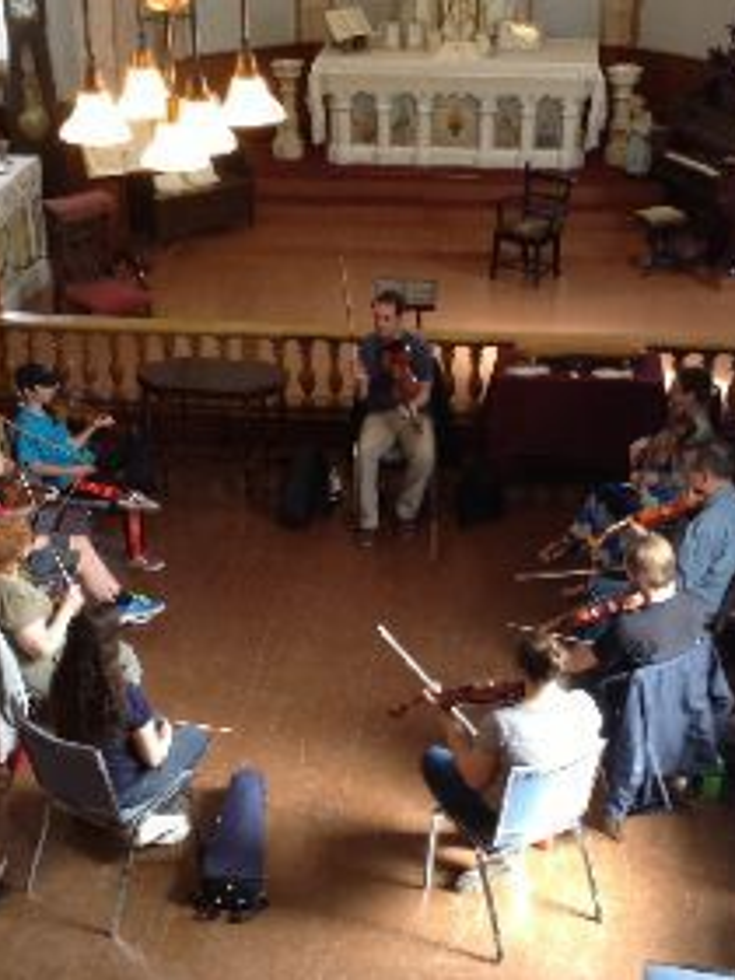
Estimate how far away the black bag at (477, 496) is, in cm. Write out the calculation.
Endpoints: (480, 457), (480, 523)
Physical span: about 36.7 cm
Span in pixels = 523 - 457 = 66 px
Focal length: about 1510 px
Distance from the camera = focal length * physical span / span in pixels = 1510 * 36.7 / 66 = 839.7 cm
